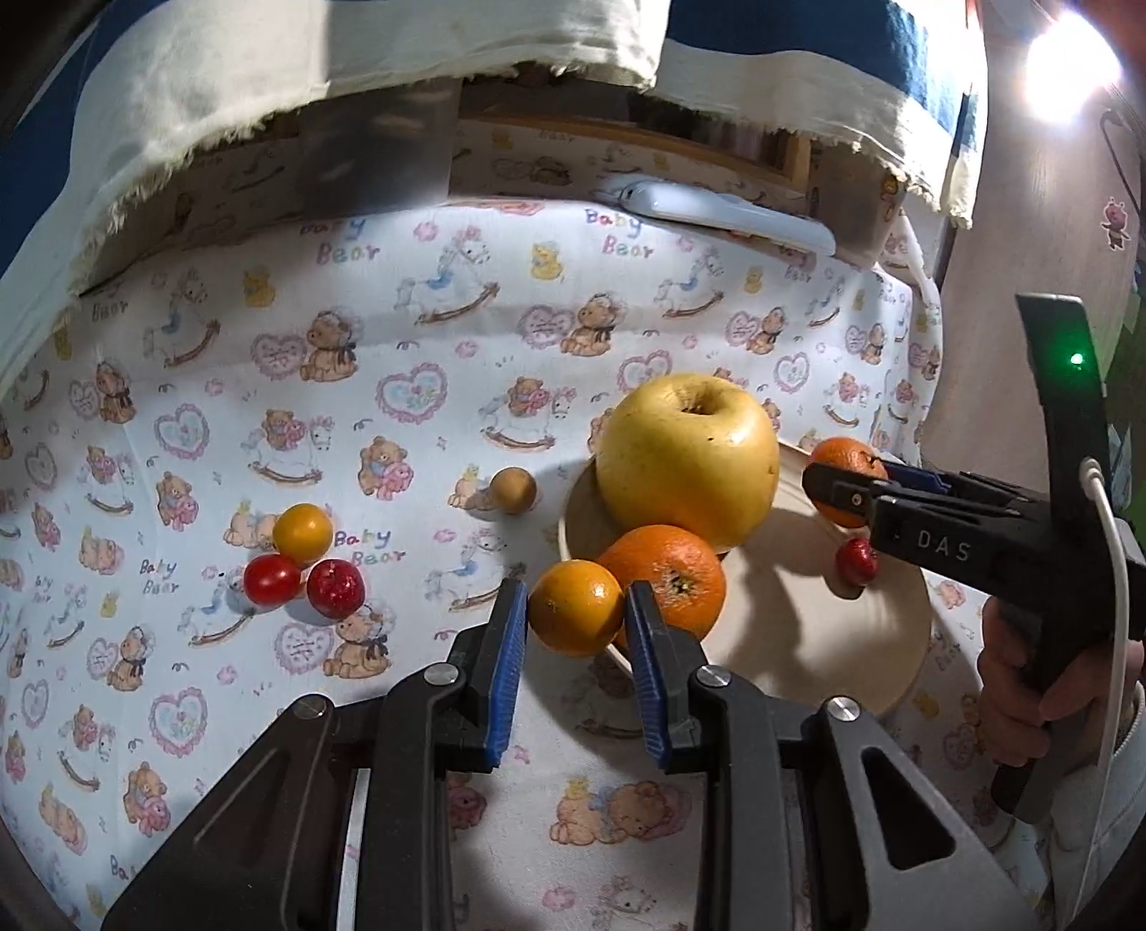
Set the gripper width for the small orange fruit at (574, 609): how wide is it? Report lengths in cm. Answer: 2.6 cm.
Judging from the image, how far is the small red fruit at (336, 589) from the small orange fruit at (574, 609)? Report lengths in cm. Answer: 10.8 cm.
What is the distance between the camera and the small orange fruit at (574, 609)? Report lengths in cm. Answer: 11.0 cm.
